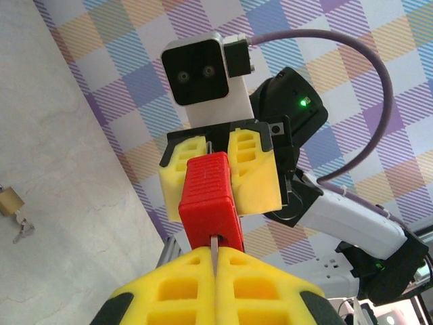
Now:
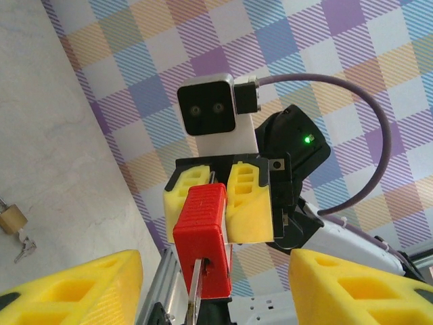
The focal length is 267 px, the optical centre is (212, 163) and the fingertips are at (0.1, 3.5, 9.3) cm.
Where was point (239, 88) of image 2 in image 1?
[229, 47]
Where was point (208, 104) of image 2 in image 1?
[197, 68]
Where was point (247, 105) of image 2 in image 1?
[239, 66]
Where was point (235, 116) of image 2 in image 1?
[227, 79]
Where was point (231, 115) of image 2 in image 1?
[223, 79]
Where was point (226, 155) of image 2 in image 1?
[222, 123]
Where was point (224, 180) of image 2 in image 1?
[224, 149]
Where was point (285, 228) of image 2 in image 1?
[289, 195]
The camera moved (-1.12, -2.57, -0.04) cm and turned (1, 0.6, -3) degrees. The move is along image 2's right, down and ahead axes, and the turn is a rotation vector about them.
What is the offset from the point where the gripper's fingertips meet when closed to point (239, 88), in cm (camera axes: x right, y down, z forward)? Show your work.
Same point in image 1: (229, 47)
Lens distortion: small
Corrected for the turn = (229, 47) rotated by (-1, -0.6, 3) degrees = (232, 54)
Shift in y = 54 - 88 = -34 px
Pixels from centre = 54 - 163 = -109 px
Depth = (focal length * move down - pixels from centre * move ahead) / shift = (267 * (-2.57) - (-109) * (-0.04)) / (-34) = (-686.19 - 4.36) / (-34) = -690.55 / (-34) = 20.3 cm
Right of the camera = (x - centre x) * depth / focal length = (239 - 212) * 20.3 / 267 = 2.1 cm
Down from the camera = (y - centre y) * depth / focal length = (88 - 163) * 20.3 / 267 = -5.7 cm
From the fingertips = (right, down, depth) - fingertips = (2.1, -5.7, 20.3) - (0.1, 3.5, 9.3) = (2.0, -9.2, 11.0) cm
Between the fingers? no
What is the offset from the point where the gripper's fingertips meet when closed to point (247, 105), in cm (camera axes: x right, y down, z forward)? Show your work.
Same point in image 1: (239, 66)
Lens distortion: small
Corrected for the turn = (239, 66) rotated by (-1, -0.6, 3) degrees = (241, 73)
Shift in y = 73 - 105 = -32 px
Pixels from centre = 73 - 163 = -90 px
Depth = (focal length * move down - pixels from centre * move ahead) / shift = (267 * (-2.57) - (-90) * (-0.04)) / (-32) = (-686.19 - 3.6) / (-32) = -689.79 / (-32) = 21.6 cm
Right of the camera = (x - centre x) * depth / focal length = (247 - 212) * 21.6 / 267 = 2.8 cm
Down from the camera = (y - centre y) * depth / focal length = (105 - 163) * 21.6 / 267 = -4.7 cm
From the fingertips = (right, down, depth) - fingertips = (2.8, -4.7, 21.6) - (0.1, 3.5, 9.3) = (2.7, -8.2, 12.3) cm
Between the fingers? no
